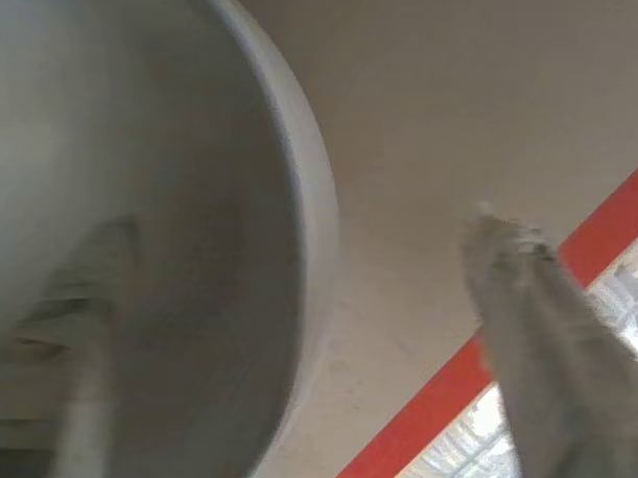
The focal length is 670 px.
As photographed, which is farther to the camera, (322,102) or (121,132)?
(322,102)

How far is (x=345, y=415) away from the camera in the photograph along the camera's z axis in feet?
0.520

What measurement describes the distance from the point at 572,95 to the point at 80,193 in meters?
0.098

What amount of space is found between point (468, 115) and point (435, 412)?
64 mm

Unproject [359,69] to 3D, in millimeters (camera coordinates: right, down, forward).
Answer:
(8, -37, 149)

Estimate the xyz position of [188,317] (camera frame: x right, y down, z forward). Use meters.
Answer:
(-0.027, 0.016, 0.136)

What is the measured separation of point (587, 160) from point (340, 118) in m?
0.051

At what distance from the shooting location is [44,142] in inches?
4.98

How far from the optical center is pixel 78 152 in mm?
127

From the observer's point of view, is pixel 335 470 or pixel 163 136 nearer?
pixel 163 136

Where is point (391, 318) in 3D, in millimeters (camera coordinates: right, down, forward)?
(16, 18, 152)

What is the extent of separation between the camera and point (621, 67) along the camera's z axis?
13.3cm

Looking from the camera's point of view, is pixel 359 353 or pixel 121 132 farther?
pixel 359 353

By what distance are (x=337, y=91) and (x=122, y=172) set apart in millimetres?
51

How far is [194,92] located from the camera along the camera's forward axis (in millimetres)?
131

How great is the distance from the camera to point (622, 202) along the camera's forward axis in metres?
0.136

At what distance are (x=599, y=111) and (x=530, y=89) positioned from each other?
0.044 ft

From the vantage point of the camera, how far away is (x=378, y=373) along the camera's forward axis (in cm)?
15.5

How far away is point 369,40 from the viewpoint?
0.486 ft

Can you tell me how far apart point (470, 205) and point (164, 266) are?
65 millimetres

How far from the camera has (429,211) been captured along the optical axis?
14.7 centimetres
